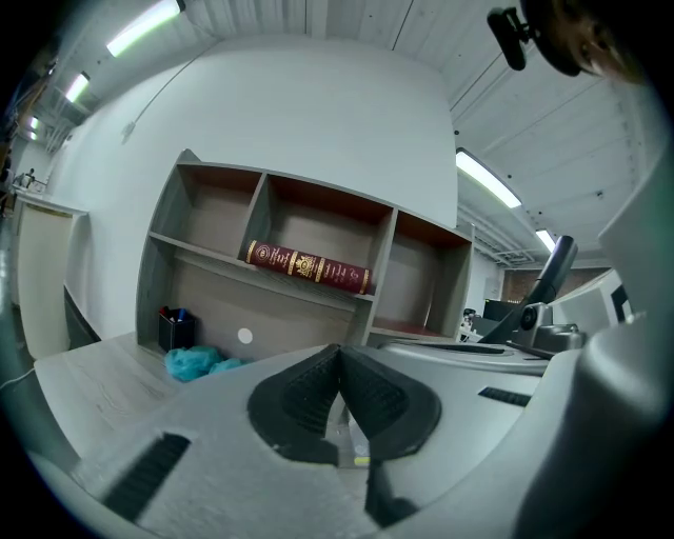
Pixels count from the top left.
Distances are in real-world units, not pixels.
line length point (392, 157) to point (432, 170): 18 cm
depth reading for point (405, 191): 51 cm
nearer to lens (point (387, 197) / point (475, 304)): point (387, 197)
camera-to-point (432, 170) distance: 53 cm
farther target (point (477, 281), point (350, 184)): point (477, 281)
point (477, 281) to point (387, 197) dist: 430 cm
direct distance point (475, 304)–point (405, 191): 428 cm
